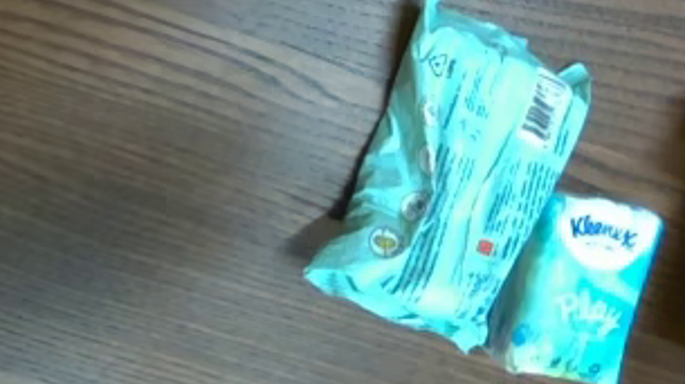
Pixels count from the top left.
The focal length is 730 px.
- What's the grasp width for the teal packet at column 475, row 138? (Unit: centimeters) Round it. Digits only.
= 7
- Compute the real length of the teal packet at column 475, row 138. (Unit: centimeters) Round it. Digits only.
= 12
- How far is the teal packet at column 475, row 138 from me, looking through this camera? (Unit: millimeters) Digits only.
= 274
